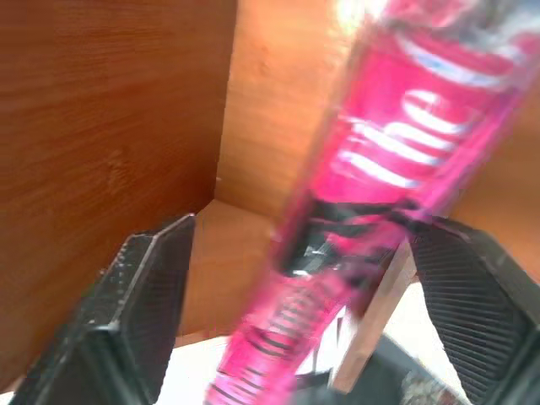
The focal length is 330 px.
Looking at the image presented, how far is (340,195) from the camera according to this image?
0.270 feet

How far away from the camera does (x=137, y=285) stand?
2.52 inches

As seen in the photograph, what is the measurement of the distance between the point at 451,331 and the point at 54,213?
0.16 m

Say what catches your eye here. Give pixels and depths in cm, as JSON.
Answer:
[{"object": "blurred book", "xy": [371, 186], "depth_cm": 7.9}]

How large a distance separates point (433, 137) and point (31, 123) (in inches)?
5.38

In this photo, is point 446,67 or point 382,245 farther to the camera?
point 382,245

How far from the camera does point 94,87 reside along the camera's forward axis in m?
0.15

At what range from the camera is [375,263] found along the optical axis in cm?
9.3

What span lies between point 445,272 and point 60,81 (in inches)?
5.88

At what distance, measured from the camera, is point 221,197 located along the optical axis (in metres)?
0.30

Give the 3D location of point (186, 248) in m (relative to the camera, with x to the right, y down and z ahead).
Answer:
(-0.023, 0.012, 0.093)

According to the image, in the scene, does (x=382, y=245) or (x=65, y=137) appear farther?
(x=65, y=137)

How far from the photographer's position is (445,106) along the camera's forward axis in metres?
0.07

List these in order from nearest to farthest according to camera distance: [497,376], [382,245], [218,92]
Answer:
[497,376] < [382,245] < [218,92]

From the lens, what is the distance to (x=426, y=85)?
2.66 inches

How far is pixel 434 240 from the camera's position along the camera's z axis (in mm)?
85

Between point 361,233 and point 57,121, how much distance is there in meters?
0.13

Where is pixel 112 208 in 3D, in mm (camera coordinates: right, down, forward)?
(-87, 3, 184)
